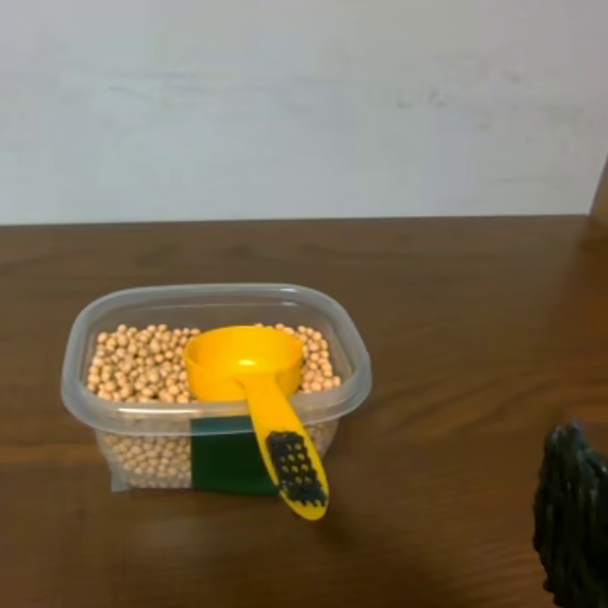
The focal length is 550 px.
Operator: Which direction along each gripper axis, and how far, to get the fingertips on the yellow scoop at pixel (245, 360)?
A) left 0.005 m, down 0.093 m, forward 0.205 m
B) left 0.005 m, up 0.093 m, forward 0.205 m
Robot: A)
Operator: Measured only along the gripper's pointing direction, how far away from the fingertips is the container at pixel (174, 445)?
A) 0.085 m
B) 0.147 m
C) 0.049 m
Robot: B)
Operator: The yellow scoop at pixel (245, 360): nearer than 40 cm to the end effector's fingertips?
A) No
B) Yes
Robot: B)
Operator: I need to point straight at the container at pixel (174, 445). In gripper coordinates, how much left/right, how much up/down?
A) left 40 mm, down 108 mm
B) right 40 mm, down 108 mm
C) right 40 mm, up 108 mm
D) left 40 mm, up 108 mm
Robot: A)
